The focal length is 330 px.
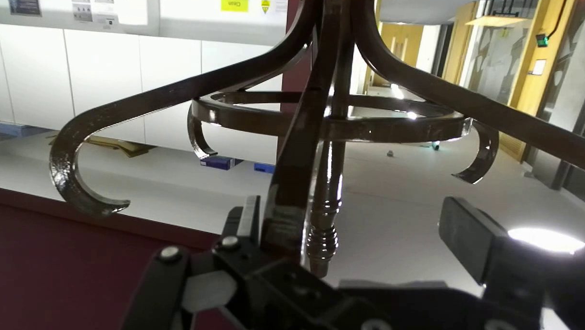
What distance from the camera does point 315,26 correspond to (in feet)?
1.064

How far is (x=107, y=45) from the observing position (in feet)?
7.263

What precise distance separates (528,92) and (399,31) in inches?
284.26

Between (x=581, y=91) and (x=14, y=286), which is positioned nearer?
(x=14, y=286)

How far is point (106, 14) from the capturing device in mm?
2432

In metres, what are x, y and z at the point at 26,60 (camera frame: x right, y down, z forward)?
(-1.965, -0.775, 2.405)

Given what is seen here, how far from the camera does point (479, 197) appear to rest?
3592 millimetres

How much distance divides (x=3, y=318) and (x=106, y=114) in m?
1.917

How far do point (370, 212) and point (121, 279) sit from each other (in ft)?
6.719

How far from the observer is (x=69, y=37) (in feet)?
7.439

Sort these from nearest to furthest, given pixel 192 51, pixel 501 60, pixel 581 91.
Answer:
pixel 192 51
pixel 581 91
pixel 501 60

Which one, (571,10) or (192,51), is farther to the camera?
(571,10)

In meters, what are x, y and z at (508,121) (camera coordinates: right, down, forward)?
(0.160, -0.032, 0.247)

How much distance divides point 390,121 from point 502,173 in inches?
197.40

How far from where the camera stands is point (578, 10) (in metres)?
4.156

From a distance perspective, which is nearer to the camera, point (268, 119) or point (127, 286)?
point (268, 119)

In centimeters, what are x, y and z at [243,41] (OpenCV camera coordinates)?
(-33.5, -84.6, 226.3)

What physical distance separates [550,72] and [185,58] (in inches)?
195.67

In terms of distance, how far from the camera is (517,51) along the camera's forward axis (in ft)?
20.499

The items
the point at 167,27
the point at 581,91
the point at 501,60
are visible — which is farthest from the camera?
the point at 501,60

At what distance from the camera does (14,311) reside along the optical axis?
5.218ft

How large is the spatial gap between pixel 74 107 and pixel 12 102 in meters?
0.595

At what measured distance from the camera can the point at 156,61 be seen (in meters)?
2.160
